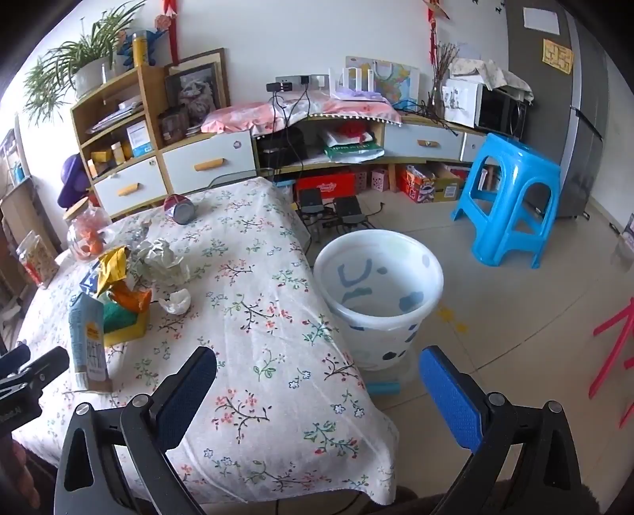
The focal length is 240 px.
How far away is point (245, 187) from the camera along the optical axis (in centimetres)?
52.6

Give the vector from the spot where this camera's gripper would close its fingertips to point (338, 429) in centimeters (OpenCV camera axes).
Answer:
(1.6, 9.1, 5.0)

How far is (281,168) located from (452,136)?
2.813 feet

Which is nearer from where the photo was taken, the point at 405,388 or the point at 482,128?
the point at 405,388

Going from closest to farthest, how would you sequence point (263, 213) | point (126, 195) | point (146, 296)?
point (146, 296) < point (263, 213) < point (126, 195)

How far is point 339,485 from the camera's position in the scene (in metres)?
0.182

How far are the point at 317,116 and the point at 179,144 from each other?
548 mm

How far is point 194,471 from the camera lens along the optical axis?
0.145m

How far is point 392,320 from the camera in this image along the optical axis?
0.904ft

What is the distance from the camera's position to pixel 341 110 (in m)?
0.825

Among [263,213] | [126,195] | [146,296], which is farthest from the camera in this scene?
[126,195]

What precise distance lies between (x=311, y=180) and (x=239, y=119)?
424 millimetres

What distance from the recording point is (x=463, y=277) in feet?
2.406

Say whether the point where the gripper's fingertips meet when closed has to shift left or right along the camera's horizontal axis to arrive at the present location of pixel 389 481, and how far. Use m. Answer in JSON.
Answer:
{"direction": "right", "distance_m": 0.065}

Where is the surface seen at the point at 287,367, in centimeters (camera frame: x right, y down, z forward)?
(-3.0, 8.5, 22.4)

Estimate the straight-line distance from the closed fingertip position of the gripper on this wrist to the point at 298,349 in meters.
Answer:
0.116

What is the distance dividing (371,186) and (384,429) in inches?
46.98

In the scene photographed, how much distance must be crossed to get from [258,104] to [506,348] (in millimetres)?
1297

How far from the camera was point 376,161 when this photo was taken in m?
0.977

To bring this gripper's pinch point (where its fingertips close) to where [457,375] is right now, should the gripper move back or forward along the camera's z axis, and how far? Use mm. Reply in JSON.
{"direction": "back", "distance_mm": 53}

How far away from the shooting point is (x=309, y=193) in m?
0.896

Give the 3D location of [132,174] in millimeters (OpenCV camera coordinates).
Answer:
(-766, -433, 723)

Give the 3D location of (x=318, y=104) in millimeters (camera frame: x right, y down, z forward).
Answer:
(1, -713, 814)

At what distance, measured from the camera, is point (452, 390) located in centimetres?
7.2

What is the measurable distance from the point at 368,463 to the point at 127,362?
0.296 metres

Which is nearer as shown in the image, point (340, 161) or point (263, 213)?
point (263, 213)

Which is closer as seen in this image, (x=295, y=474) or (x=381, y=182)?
(x=295, y=474)
